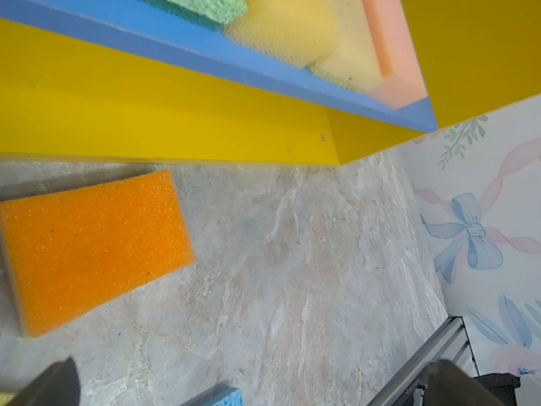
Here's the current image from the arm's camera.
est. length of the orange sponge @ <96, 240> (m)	0.114
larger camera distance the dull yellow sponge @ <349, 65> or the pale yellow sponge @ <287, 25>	dull yellow sponge
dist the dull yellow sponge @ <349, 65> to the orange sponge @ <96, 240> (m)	0.188
